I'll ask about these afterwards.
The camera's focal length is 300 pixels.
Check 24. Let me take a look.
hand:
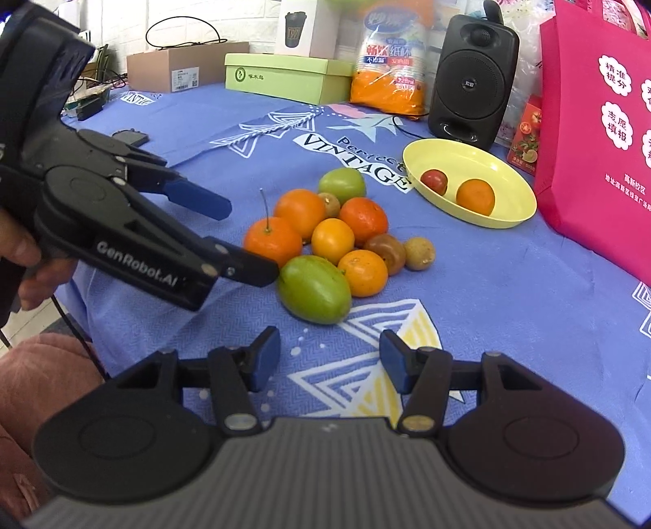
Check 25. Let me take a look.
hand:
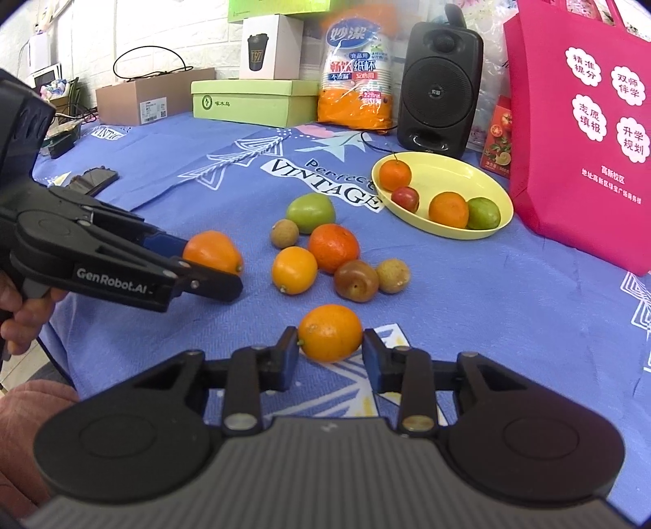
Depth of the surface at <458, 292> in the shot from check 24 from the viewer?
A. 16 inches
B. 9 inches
B
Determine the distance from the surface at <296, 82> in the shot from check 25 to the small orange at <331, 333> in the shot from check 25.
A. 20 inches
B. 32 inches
A
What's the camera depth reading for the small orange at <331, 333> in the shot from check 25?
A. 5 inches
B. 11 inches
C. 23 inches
A
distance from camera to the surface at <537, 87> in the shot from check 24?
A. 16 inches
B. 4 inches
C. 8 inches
A
